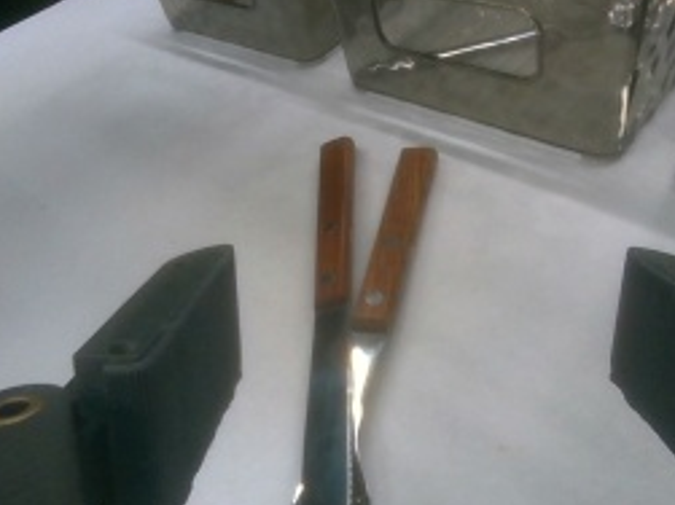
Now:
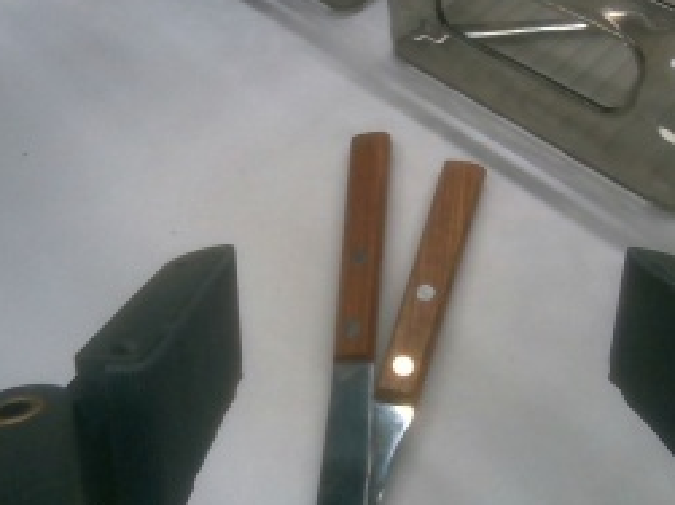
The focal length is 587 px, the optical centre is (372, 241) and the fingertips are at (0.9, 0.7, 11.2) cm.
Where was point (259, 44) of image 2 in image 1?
[239, 99]
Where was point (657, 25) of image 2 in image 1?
out of view
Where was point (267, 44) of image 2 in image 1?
[246, 98]
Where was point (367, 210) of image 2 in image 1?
[336, 192]
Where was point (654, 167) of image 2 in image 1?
[580, 126]
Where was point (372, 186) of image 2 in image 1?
[340, 174]
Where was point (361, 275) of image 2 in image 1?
[334, 239]
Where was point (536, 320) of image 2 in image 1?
[493, 259]
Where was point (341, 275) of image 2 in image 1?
[316, 243]
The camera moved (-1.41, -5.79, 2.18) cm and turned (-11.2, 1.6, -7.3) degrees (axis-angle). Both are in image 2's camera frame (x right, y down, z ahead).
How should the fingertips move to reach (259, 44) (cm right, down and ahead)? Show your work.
Match in image 1: (239, 99)
Lens distortion: small
Corrected for the turn = (239, 99) rotated by (11.2, -1.6, 7.3) degrees = (240, -50)
Shift in y = -50 − 44 = -94 px
Pixels from centre = -50 − 241 = -291 px
Depth = (focal length × move down − pixels from centre × move ahead) ÷ shift = (587 × (-5.79) − (-291) × 2.18) ÷ (-94) = (-3398.73 − (-634.38)) ÷ (-94) = -2764.35 ÷ (-94) = 29.4 cm
Right of the camera = (x − centre x) × depth ÷ focal length = (259 − 372) × 29.4 ÷ 587 = -5.7 cm
Down from the camera = (y − centre y) × depth ÷ focal length = (44 − 241) × 29.4 ÷ 587 = -9.9 cm
From the fingertips = (right, down, depth) − fingertips = (-5.7, -9.9, 29.4) − (0.9, 0.7, 11.2) = (-6.6, -10.6, 18.2) cm
Is that point where the fingertips would close? no
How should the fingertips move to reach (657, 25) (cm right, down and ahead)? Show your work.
Match in image 1: out of view, so can't triangulate
Depth by eye ≈ 16.6 cm
Right of the camera = (x − centre x) × depth ÷ focal length = (657 − 372) × 16.6 ÷ 587 = 8.1 cm
Down from the camera = (y − centre y) × depth ÷ focal length = (25 − 241) × 16.6 ÷ 587 = -6.1 cm
From the fingertips = (right, down, depth) − fingertips = (8.1, -6.1, 16.6) − (0.9, 0.7, 11.2) = (7.2, -6.8, 5.4) cm
Is that point where the fingertips would close? no
